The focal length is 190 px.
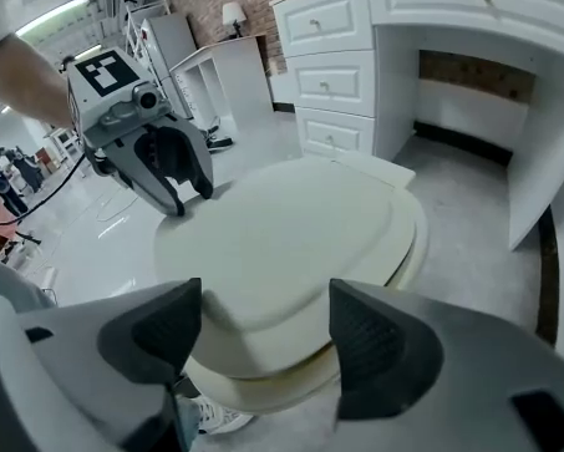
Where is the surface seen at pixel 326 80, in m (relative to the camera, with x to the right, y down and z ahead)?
(0.173, -0.514, 0.546)

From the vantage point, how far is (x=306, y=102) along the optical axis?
0.685m

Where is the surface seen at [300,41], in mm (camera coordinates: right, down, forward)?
(83, -654, 482)

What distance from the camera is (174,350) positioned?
2.81 inches

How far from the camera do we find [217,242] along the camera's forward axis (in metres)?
0.152

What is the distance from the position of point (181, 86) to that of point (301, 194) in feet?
8.403

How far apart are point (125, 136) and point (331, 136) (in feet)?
2.473

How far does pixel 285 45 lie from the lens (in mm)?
530

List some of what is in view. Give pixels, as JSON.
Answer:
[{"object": "white desk", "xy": [462, 5]}]

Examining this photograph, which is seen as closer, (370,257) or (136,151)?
(370,257)

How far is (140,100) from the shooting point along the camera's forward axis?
13.0cm

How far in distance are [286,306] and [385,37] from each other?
733 millimetres

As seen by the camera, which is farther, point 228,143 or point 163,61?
point 163,61

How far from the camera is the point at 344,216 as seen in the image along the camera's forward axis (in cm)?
13.6

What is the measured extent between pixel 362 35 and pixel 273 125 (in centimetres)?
115.3

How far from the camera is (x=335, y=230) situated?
130mm

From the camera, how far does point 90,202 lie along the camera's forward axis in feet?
3.872

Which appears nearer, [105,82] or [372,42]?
[105,82]
